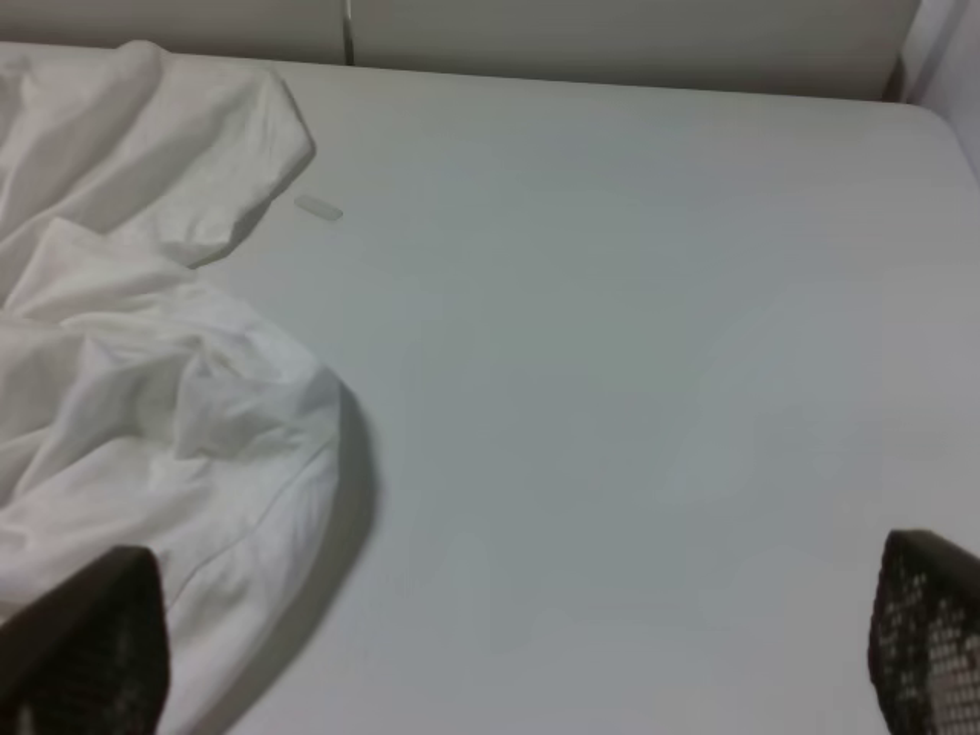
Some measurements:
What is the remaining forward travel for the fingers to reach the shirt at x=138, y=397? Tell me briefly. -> Still 0.284 m.
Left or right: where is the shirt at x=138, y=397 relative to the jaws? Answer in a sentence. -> Pretty sure it's left.
